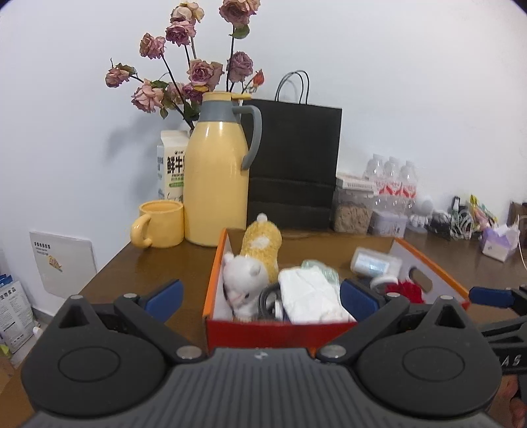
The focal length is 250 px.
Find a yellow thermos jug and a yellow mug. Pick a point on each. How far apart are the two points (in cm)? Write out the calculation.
Yellow thermos jug: pixel (218, 159), depth ≈ 44.9 cm
Yellow mug: pixel (160, 226), depth ≈ 45.2 cm
Difference in the image plane ≈ 17.2 cm
Depth difference = 45.2 - 44.9 = 0.3 cm
Straight-line distance = √(difference in the image plane² + depth difference²) = √(17.2² + 0.3²) = 17.2 cm
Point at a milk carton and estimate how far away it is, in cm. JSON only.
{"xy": [171, 150], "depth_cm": 51.5}
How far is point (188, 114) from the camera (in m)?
0.543
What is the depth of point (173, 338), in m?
0.066
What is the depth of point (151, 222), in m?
0.444
